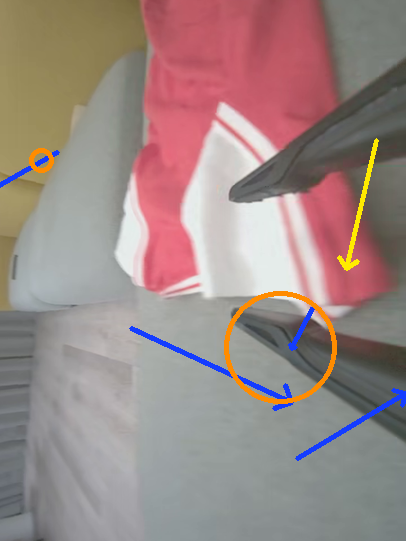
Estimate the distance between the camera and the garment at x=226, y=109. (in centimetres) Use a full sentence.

Relative to the camera, the garment at x=226, y=109 sits at a depth of 19.3 centimeters.

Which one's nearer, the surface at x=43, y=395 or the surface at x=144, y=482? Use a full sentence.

Checking the surface at x=43, y=395 against the surface at x=144, y=482, the one with less depth is the surface at x=144, y=482.

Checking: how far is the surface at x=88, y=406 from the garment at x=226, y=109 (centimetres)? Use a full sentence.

Between the surface at x=88, y=406 and the garment at x=226, y=109, the distance is 171.5 centimeters.

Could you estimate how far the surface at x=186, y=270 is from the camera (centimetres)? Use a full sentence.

From the lens, the surface at x=186, y=270 is about 23.7 centimeters away.

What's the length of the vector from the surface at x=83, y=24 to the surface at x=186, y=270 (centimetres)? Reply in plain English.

Straight-line distance, the surface at x=83, y=24 to the surface at x=186, y=270: 73.5 centimeters.

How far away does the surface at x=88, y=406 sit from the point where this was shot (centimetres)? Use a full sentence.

The range from the camera to the surface at x=88, y=406 is 153.6 centimeters.

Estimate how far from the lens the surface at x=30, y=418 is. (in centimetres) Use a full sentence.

Along the camera's viewing axis, the surface at x=30, y=418 is 286.3 centimeters out.

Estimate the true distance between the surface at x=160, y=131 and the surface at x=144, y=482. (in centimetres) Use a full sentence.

The distance from the surface at x=160, y=131 to the surface at x=144, y=482 is 37.6 centimeters.

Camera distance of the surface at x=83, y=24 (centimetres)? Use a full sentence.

Relative to the camera, the surface at x=83, y=24 sits at a depth of 60.7 centimeters.

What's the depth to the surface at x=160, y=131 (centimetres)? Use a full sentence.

The distance between the camera and the surface at x=160, y=131 comes out to 29.3 centimeters.

